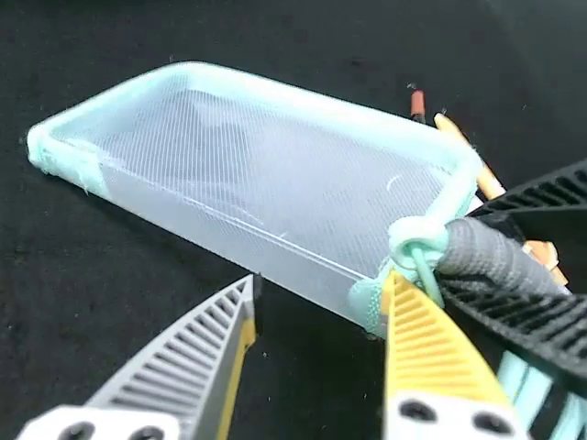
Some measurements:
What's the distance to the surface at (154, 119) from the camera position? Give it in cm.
28.1

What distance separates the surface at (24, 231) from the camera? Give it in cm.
24.4

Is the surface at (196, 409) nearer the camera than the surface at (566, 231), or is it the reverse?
surface at (196, 409)

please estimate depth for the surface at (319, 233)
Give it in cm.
22.5

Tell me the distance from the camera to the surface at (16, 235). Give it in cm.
24.3

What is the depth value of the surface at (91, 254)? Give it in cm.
23.8

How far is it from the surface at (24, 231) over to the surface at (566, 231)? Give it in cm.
26.7

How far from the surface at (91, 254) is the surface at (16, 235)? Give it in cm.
4.7

